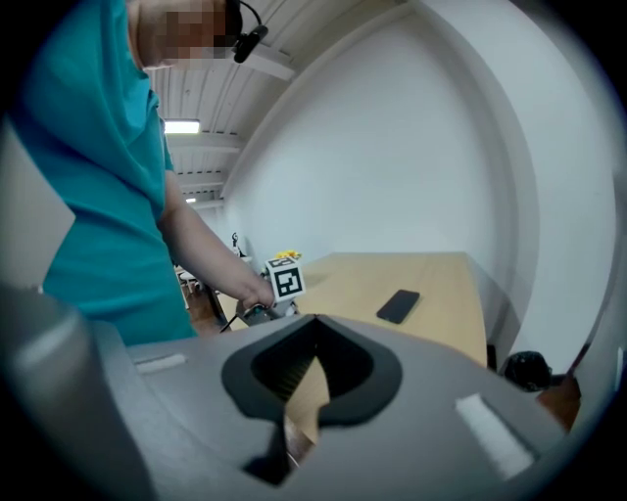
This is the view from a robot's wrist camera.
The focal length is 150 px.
What's nearer the camera in this picture, pixel (317, 146) or pixel (395, 248)? -> pixel (395, 248)
In this photo, does pixel (335, 228) lie less than 0.77 m from the point the shot was taken from? -> No.
Of pixel (260, 294) and pixel (238, 125), which lies nearer to the camera? -> pixel (260, 294)
